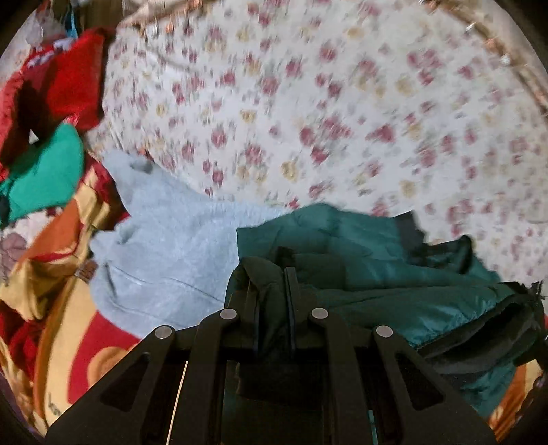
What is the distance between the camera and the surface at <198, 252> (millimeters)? 234
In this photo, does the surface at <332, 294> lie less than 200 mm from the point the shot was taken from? Yes.
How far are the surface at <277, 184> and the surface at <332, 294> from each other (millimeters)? 184
